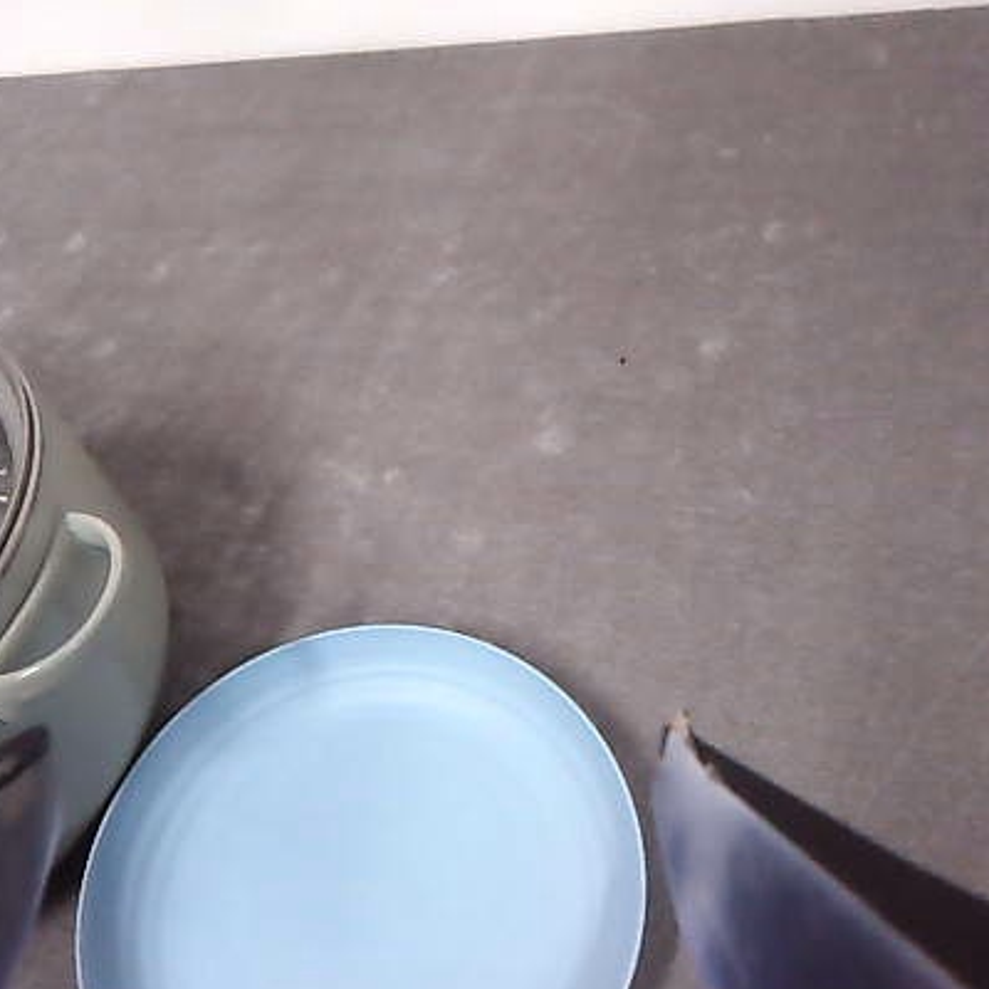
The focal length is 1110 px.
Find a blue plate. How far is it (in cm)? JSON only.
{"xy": [374, 839], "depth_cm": 41.1}
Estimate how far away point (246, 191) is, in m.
0.699
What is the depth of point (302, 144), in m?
0.716
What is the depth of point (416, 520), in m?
0.501
